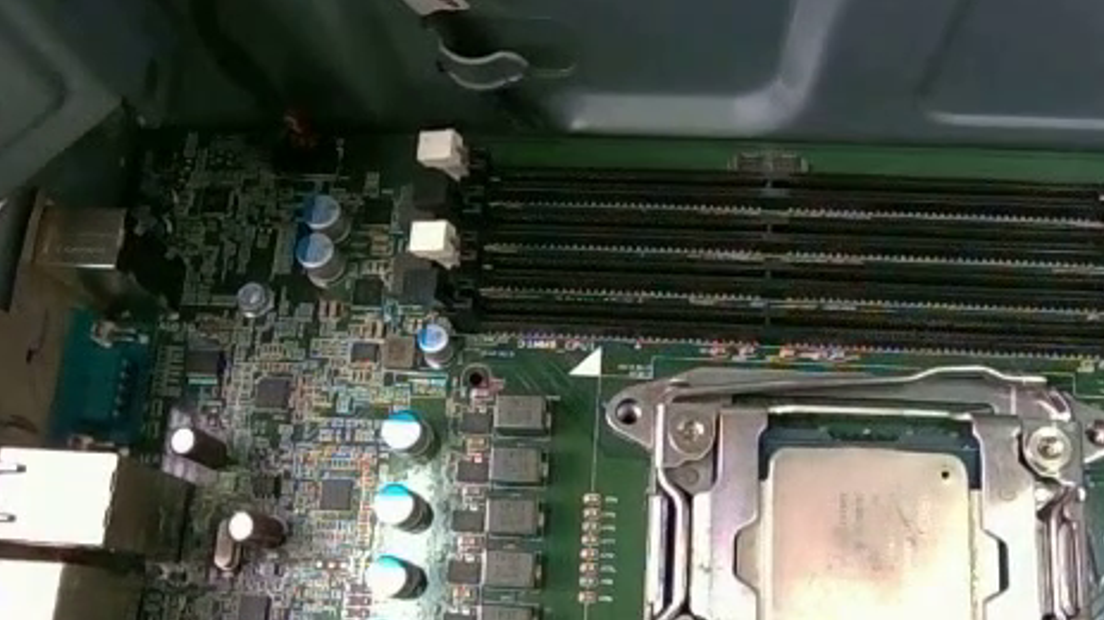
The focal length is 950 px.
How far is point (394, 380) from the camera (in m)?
0.20
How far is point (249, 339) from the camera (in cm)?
20.2
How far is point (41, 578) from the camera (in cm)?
16.3
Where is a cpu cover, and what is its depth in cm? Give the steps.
Pixel: (869, 408)
Endpoints: (643, 582), (1089, 578)
Size in pixels = √((1089 − 643)² + (582 − 578)²) = 446 px
Actual size ≈ 8.4 cm
Distance = focal length × actual size ÷ size in pixels = 950 × 8.4 ÷ 446 = 17.9 cm
